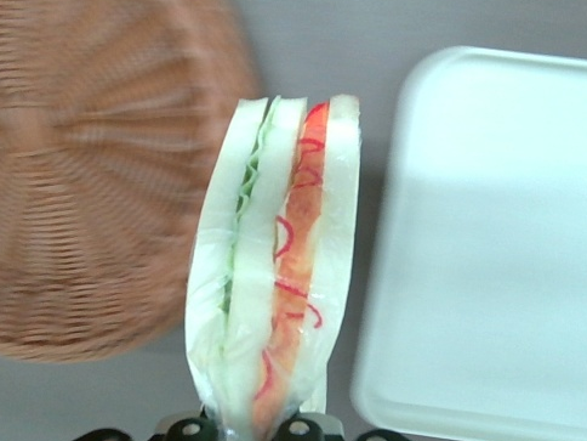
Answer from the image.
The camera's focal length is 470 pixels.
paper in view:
NO
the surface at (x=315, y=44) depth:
28.4 cm
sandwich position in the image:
(x=273, y=272)
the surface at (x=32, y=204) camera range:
31.5 cm
